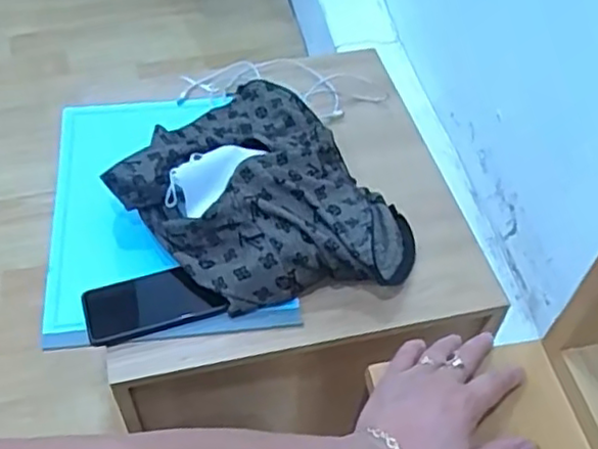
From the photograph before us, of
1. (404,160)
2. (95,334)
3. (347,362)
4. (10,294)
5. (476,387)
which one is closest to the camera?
(476,387)

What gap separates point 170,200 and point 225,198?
8.1 cm

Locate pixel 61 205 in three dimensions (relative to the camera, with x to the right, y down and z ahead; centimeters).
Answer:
(-28.6, -2.3, 82.5)

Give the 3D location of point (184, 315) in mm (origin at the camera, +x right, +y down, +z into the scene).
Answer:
(-133, 105, 784)

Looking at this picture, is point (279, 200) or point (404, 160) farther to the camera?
point (404, 160)

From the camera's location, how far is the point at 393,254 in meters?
0.87

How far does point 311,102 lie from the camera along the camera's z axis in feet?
3.38

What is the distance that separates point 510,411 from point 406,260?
37.1cm

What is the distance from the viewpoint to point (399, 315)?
2.676 ft

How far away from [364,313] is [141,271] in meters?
0.27

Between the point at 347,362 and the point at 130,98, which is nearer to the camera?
the point at 347,362

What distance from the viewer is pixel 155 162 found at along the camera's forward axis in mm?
841

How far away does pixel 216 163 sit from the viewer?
832mm

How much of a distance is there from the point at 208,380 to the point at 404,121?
49.5 cm

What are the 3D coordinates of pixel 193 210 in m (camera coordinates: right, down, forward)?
(-0.125, -0.016, 0.811)

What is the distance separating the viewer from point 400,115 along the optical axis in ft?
3.46

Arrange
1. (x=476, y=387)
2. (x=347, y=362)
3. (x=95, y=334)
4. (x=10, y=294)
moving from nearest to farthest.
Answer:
(x=476, y=387)
(x=95, y=334)
(x=347, y=362)
(x=10, y=294)

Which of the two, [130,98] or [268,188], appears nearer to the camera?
[268,188]

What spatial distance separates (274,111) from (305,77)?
130 mm

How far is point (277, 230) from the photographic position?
78.7 cm

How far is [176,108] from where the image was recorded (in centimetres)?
104.4

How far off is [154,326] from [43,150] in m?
0.87

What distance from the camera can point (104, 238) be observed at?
0.83 m
